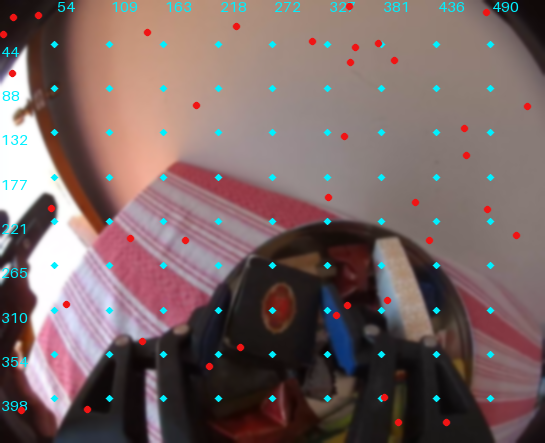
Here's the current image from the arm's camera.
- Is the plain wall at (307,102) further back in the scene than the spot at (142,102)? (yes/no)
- No
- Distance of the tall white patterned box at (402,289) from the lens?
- About 13.7 cm
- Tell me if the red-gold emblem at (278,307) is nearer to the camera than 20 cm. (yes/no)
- Yes
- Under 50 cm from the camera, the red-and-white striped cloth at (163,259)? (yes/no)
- Yes
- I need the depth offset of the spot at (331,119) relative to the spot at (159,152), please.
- About -11.7 cm
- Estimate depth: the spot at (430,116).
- About 12.7 cm
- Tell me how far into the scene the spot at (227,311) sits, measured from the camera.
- About 9.6 cm
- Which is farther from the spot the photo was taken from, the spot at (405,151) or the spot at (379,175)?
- The spot at (379,175)
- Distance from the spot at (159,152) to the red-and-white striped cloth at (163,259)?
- About 19.7 cm
